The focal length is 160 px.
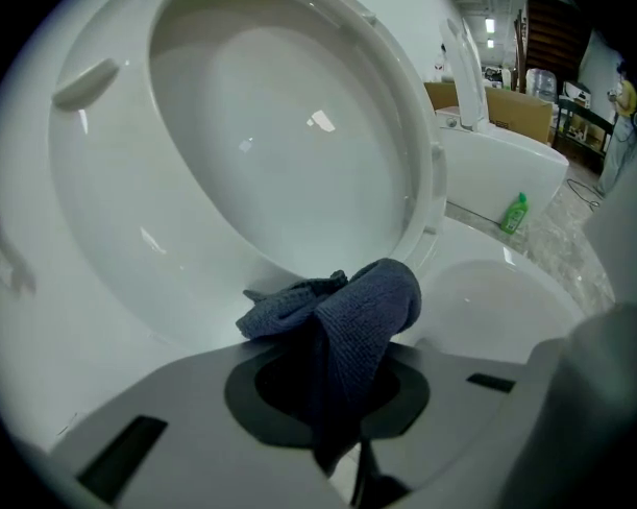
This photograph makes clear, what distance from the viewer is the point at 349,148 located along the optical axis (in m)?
0.148

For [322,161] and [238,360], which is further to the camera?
[322,161]

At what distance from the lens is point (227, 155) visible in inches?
3.82

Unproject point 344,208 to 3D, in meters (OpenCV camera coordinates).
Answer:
(0.028, -0.050, 0.164)

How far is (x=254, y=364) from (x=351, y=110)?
0.228m

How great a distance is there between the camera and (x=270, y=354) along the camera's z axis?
7.1cm

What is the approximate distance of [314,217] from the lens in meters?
0.149

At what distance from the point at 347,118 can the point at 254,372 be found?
0.218 metres

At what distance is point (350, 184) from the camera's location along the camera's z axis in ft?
0.525

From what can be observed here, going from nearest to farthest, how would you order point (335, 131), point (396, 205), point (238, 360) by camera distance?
point (238, 360)
point (335, 131)
point (396, 205)

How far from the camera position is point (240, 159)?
10.2cm

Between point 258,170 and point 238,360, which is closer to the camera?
point 238,360

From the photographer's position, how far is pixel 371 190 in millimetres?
177

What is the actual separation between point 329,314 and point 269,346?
1.57 inches

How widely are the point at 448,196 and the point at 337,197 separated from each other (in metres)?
0.970

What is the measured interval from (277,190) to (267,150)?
34mm

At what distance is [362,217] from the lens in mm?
179

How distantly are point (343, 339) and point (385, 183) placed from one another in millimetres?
191

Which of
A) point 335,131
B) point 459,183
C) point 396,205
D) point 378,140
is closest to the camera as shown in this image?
point 335,131

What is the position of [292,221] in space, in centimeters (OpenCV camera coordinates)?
(-2.3, -3.0, 13.9)

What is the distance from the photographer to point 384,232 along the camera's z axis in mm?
199

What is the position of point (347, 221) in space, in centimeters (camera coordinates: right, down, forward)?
(3.2, -3.6, 17.0)

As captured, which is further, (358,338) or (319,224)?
(319,224)
